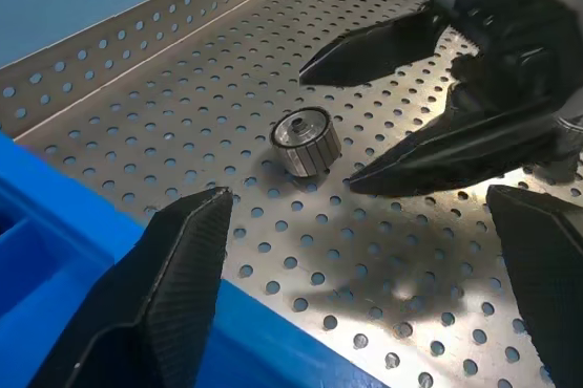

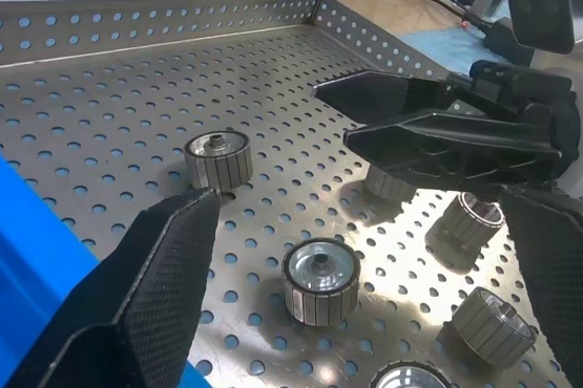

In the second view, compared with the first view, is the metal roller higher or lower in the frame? lower
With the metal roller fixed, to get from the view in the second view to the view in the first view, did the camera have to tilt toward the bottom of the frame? yes
